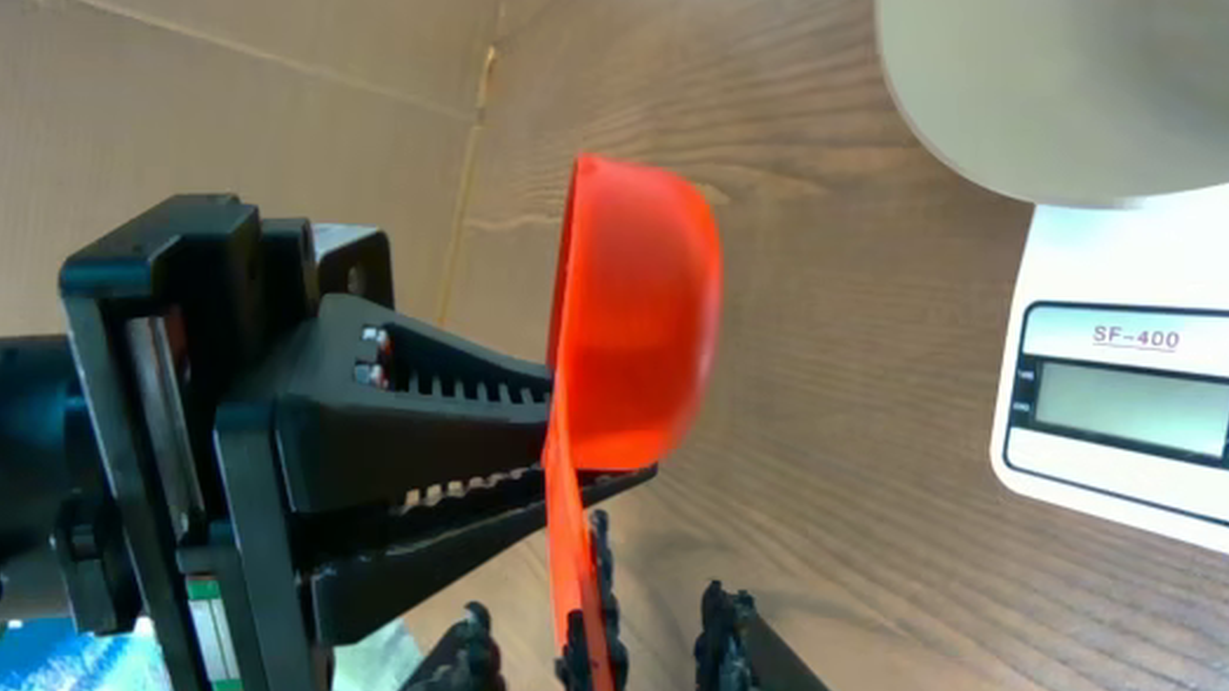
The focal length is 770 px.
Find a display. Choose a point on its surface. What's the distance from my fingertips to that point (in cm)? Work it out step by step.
Where the fingertips would meet: at (574, 677), depth ≈ 9.5 cm
Display: at (1133, 405), depth ≈ 21.5 cm
Ahead = object depth - fingertip depth = 21.5 - 9.5 = 12.0 cm
Right of the fingertips ≈ 15.9 cm
Down from the fingertips ≈ -3.3 cm
Straight-line distance = sqrt(ahead^2 + right^2 + down^2) = sqrt(12.0^2 + 15.9^2 + (-3.3)^2) = 20.2 cm
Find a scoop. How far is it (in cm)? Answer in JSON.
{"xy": [633, 341], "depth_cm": 13.3}
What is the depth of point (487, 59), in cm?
85.8
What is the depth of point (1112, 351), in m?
0.221
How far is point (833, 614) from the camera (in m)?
0.323
